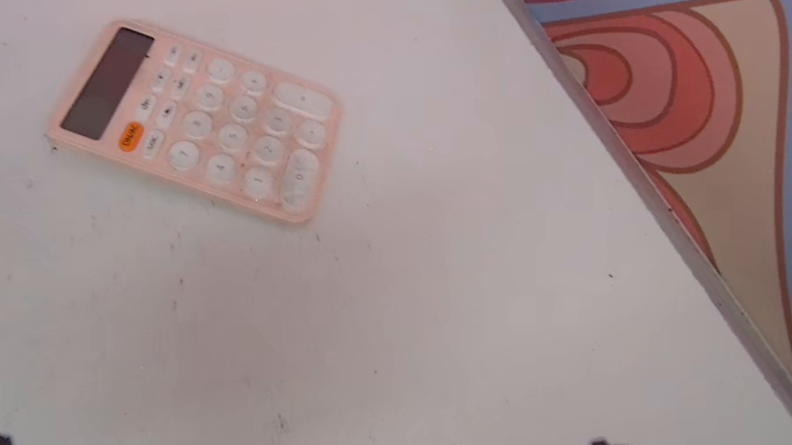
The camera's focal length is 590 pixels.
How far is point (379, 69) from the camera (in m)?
0.376
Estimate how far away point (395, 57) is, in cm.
38.4
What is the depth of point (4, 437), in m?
0.230
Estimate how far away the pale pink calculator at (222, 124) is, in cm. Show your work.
Physical size ≈ 14.1 cm
Edge pixels: (76, 76), (330, 159)
Size in pixels = √((330 - 76)² + (159 - 76)²) = 267 px
Distance from the camera = focal length × physical size / size in pixels = 590 × 14.1 / 267 = 31.2 cm
